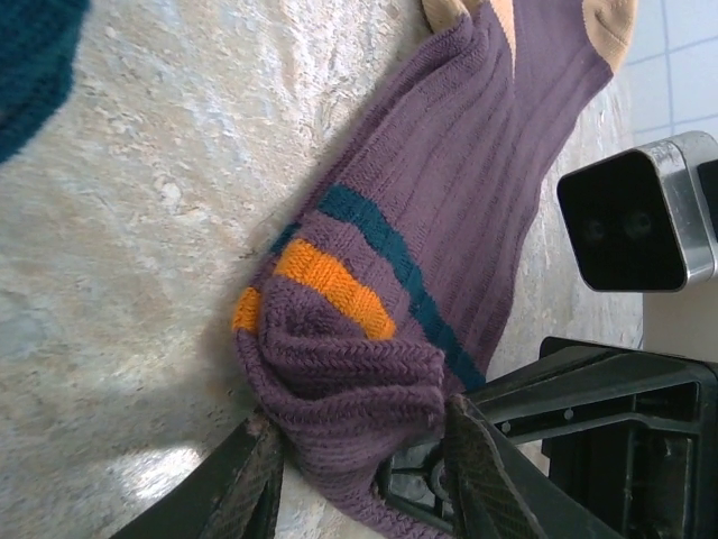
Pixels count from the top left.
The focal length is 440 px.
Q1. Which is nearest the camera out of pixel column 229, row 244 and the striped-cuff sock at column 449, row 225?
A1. pixel column 229, row 244

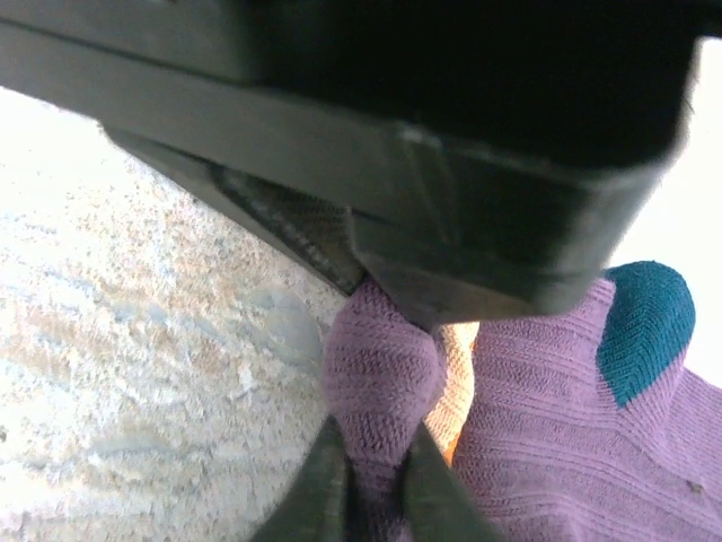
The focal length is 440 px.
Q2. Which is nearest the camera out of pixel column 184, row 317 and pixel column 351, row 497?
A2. pixel column 351, row 497

